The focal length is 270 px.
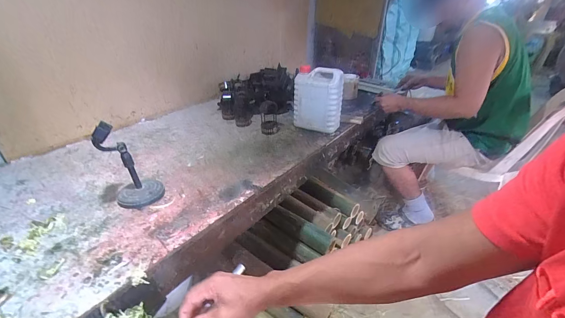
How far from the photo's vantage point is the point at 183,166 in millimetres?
822

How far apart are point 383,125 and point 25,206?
6.326 ft

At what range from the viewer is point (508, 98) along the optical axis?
103.2 cm

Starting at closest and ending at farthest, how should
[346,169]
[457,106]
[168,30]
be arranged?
[457,106], [168,30], [346,169]

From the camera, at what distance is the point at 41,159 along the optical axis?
0.835 metres

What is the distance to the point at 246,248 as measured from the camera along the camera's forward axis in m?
1.058

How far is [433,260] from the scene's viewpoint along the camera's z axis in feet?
1.066

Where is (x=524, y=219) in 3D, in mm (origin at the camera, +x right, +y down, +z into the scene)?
(225, 56, 247)

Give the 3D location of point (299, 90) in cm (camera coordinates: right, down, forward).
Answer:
(6.6, -25.9, 101.5)

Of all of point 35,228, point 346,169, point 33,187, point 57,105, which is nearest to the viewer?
point 35,228

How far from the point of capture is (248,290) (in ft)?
1.316

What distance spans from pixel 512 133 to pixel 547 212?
1.154m

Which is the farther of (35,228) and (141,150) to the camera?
(141,150)

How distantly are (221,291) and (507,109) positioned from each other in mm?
1242

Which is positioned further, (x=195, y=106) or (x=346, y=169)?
(x=346, y=169)

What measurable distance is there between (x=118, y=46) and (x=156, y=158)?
0.444 metres

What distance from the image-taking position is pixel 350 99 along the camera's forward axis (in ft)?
4.653

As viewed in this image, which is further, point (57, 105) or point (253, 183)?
point (57, 105)

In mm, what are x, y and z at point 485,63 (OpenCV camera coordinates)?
(802, -379, 1055)

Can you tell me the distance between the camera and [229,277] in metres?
0.415

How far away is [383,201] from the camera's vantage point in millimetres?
1492

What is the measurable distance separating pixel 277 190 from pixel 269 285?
16.32 inches

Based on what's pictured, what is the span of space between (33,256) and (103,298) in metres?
0.200
